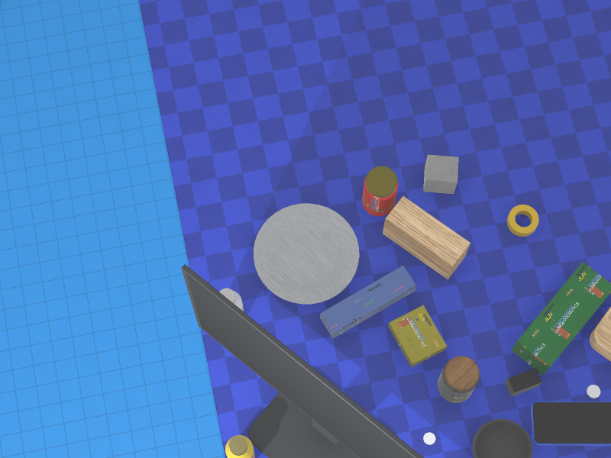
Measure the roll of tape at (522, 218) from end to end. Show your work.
Physical span ≈ 6.0 cm
Endpoints: (515, 234), (529, 206)
Span in the image = sqrt((529 - 515)^2 + (234 - 206)^2) = 31 px
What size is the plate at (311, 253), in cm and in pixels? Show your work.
Physical span ≈ 19.1 cm
Endpoints: (253, 253), (358, 253)
Span in the image = 358 - 253 = 105 px
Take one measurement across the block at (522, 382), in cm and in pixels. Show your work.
Physical span ≈ 5.8 cm
Endpoints: (507, 388), (538, 376)
Span in the image = sqrt((538 - 507)^2 + (388 - 376)^2) = 33 px
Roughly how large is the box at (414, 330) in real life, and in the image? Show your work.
Physical span ≈ 8.7 cm
Endpoints: (405, 315), (429, 357)
Span in the image = sqrt((429 - 405)^2 + (357 - 315)^2) = 48 px
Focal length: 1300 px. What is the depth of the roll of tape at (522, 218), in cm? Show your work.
Distance from the camera = focal length * physical span / span in the image = 1300 * 6.0 / 31 = 251.6 cm
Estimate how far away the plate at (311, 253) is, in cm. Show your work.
Distance from the camera = focal length * physical span / span in the image = 1300 * 19.1 / 105 = 236.5 cm
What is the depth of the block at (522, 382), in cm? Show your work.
Distance from the camera = focal length * physical span / span in the image = 1300 * 5.8 / 33 = 228.5 cm
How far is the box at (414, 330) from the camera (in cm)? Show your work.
Distance from the camera = focal length * physical span / span in the image = 1300 * 8.7 / 48 = 235.6 cm
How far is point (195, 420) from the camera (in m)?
3.178
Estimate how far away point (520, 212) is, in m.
2.402
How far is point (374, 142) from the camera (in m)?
2.458
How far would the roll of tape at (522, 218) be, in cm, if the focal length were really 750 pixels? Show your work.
Distance from the camera = focal length * physical span / span in the image = 750 * 6.0 / 31 = 145.2 cm
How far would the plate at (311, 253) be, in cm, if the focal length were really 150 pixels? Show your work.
Distance from the camera = focal length * physical span / span in the image = 150 * 19.1 / 105 = 27.3 cm
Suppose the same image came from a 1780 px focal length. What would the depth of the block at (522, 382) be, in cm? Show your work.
Distance from the camera = focal length * physical span / span in the image = 1780 * 5.8 / 33 = 312.8 cm
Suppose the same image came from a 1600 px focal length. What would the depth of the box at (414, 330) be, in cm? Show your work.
Distance from the camera = focal length * physical span / span in the image = 1600 * 8.7 / 48 = 290.0 cm
